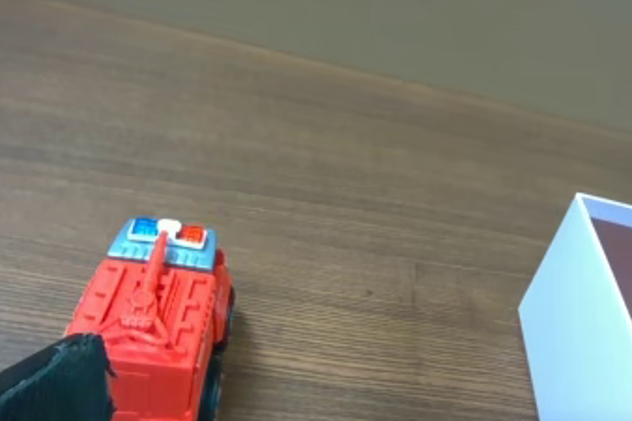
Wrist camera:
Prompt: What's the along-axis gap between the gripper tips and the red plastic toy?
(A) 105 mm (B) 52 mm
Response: (A) 105 mm

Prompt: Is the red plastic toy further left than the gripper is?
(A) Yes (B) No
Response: (A) Yes

